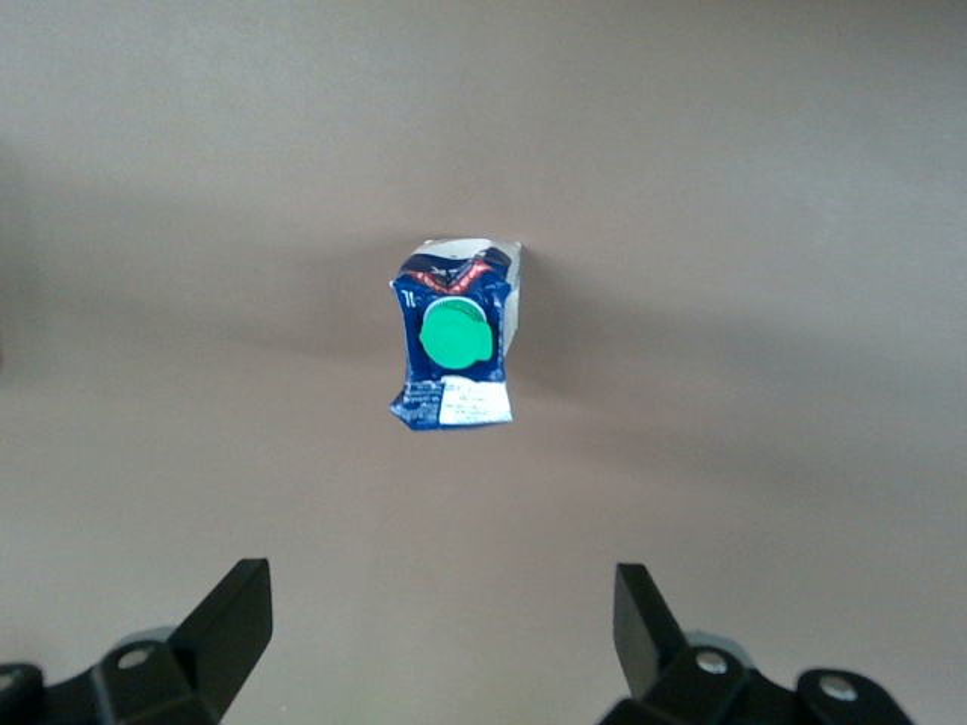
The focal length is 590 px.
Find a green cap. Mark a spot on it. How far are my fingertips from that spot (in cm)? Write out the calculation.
Where the fingertips would meet: at (448, 577), depth ≈ 16.4 cm
Green cap: at (455, 336), depth ≈ 27.7 cm
Forward = object depth − fingertip depth = 27.7 − 16.4 = 11.3 cm
Right of the fingertips ≈ -0.4 cm
Down from the fingertips ≈ -7.3 cm
Distance = √(forward² + right² + down²) = √(11.3² + (-0.4)² + (-7.3)²) = 13.5 cm
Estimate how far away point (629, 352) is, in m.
0.473
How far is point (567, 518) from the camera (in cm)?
52.0
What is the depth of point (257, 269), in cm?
46.9
